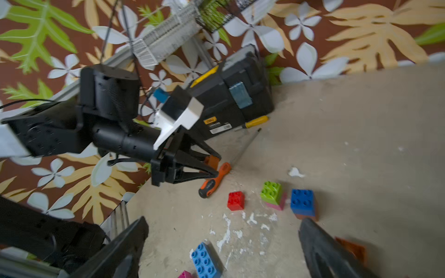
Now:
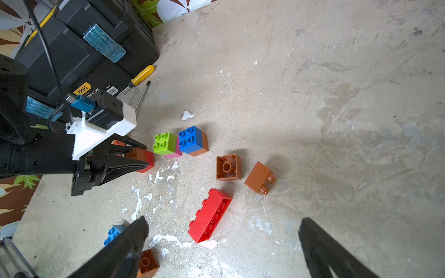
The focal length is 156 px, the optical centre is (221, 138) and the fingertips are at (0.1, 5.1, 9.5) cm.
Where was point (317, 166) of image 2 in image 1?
out of view
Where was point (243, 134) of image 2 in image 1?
[372, 225]
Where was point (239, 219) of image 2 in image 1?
out of view
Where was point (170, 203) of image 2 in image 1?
[261, 254]
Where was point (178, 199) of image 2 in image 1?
[270, 255]
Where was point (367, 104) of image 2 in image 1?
out of view
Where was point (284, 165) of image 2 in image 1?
out of view
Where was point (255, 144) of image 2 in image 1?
[391, 246]
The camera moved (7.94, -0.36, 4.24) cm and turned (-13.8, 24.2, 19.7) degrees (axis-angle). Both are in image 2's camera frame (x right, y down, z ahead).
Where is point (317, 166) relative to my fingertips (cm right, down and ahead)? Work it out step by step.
Same point in image 1: out of view, so can't triangulate
Depth ≈ 19.4 cm
Right of the camera ≈ 11.9 cm
Down from the camera ≈ 3.2 cm
Offset = (right, down, depth) − fingertips = (11.9, 3.2, 19.4) − (0.1, 5.1, 9.5) = (11.8, -1.9, 9.9) cm
Between the fingers? no
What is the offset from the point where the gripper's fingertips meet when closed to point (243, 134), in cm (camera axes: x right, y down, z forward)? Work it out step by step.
Same point in image 1: (372, 225)
Lens distortion: small
Corrected for the turn = (372, 225) rotated by (13.8, -24.2, -19.7) degrees = (282, 137)
Shift in x = 282 − 243 = 39 px
Pixels from centre = 282 − 221 = 61 px
Depth = (focal length × move right − pixels from centre × move ahead) / shift = (156 × 7.94 − 61 × 4.24) / 39 = (1238.64 − 258.64) / 39 = 980 / 39 = 25.1 cm
Right of the camera = (x − centre x) × depth / focal length = (243 − 221) × 25.1 / 156 = 3.5 cm
Down from the camera = (y − centre y) × depth / focal length = (134 − 138) × 25.1 / 156 = -0.6 cm
Offset = (right, down, depth) − fingertips = (3.5, -0.6, 25.1) − (0.1, 5.1, 9.5) = (3.4, -5.7, 15.6) cm
Between the fingers? no
